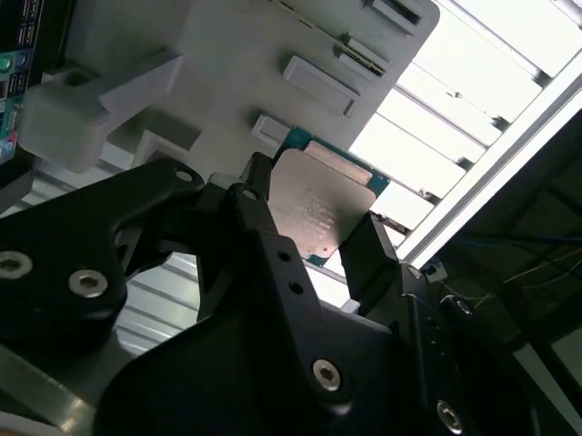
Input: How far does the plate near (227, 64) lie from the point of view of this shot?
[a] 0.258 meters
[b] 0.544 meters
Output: a
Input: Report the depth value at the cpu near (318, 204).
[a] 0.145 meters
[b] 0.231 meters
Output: a
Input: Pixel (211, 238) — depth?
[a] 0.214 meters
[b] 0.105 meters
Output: b
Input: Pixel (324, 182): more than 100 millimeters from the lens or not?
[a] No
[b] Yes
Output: b
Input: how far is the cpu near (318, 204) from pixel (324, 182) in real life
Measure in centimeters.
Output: 1.0 centimeters
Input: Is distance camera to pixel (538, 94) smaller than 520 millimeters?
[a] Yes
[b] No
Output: a
